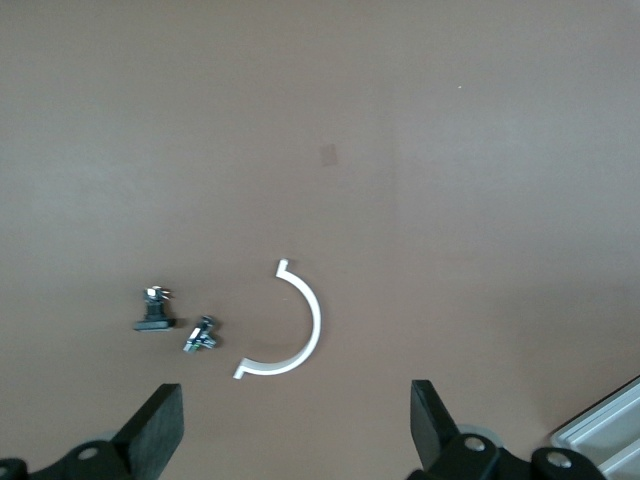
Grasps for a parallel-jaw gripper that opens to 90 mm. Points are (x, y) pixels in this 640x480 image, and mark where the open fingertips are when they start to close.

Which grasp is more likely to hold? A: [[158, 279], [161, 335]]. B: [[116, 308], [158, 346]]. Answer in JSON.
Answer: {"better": "A", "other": "slips"}

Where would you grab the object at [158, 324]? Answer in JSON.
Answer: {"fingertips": [[139, 288], [178, 330]]}

